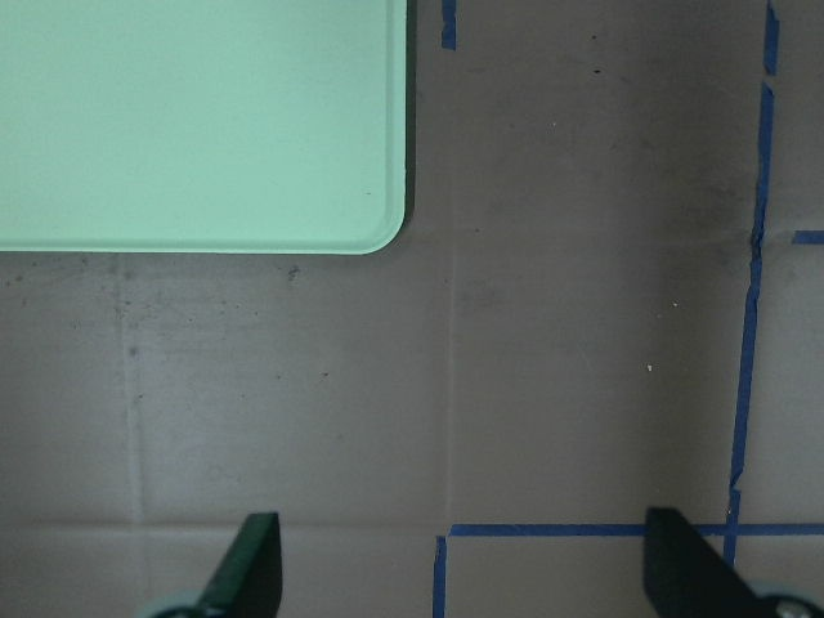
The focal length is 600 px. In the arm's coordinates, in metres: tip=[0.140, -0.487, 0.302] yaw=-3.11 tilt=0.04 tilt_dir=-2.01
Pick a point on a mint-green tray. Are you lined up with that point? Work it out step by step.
Mint-green tray: at (170, 125)
Going straight down, the gripper lands at: (428, 357)
Gap right in the image ≈ -0.183 m
Gap up in the image ≈ 0.177 m
Image right, in the arm's axes = (cos(yaw), sin(yaw)) = (cos(-3.11), sin(-3.11)) = (-1.000, -0.032)
Image up, in the arm's axes = (-sin(yaw), cos(yaw)) = (0.032, -1.000)
Move = gap right · image right + gap up · image up = -0.183 · (-1.000, -0.032) + 0.177 · (0.032, -1.000) = (0.189, -0.171) m
Goal = tip + move = (0.140, -0.487) + (0.189, -0.171) = (0.329, -0.658) m
Distance to move = √(0.189² + (-0.171)²) = 0.255 m
Lined up (within 0.02 m)? 0.255 ≥ 0.02, so no
